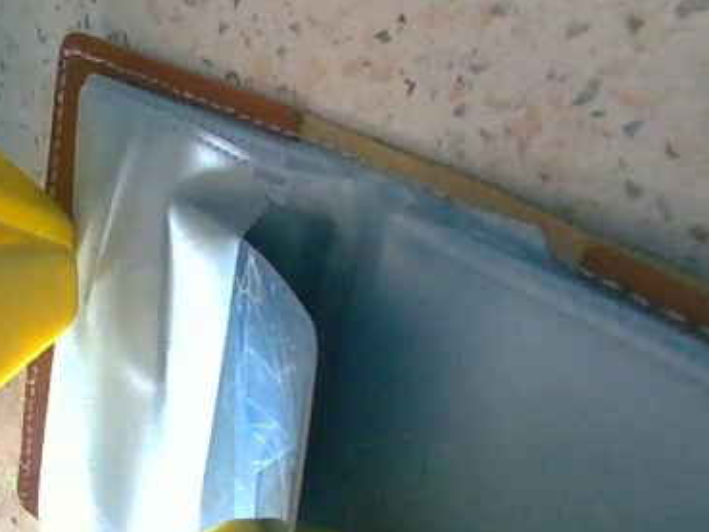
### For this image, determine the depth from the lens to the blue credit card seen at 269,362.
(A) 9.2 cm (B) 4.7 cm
(A)

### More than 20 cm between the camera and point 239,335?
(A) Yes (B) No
(B)

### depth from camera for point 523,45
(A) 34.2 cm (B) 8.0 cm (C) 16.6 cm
(B)

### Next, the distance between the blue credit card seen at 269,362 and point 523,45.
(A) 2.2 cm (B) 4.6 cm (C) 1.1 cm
(B)

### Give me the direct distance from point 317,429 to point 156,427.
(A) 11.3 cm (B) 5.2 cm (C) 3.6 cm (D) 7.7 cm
(C)

